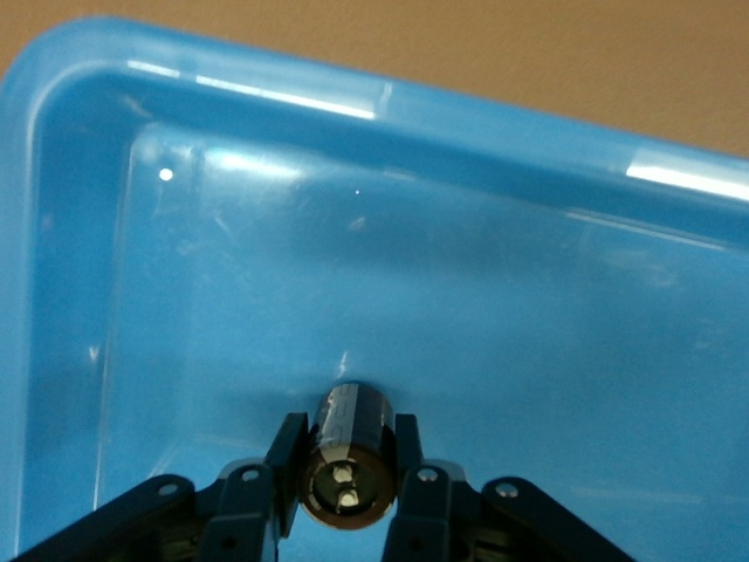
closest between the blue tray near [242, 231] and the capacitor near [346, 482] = capacitor
